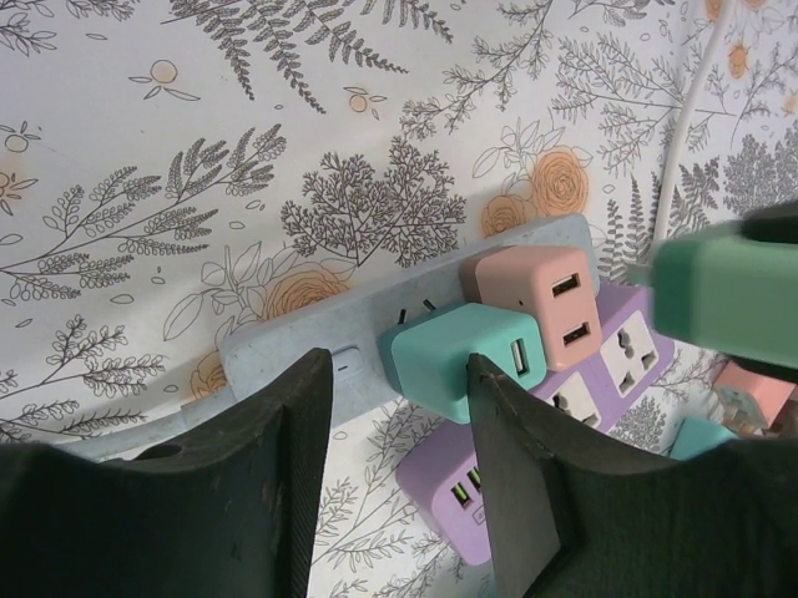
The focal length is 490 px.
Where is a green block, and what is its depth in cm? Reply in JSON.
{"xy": [730, 288], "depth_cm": 11.2}
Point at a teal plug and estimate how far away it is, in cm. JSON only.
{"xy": [455, 363], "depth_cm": 14.9}
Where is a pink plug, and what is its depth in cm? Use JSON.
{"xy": [536, 299], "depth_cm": 16.1}
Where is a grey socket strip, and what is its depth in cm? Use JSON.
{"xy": [287, 336], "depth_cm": 17.1}
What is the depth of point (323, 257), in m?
0.203
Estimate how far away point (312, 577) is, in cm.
21.3
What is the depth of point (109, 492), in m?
0.044
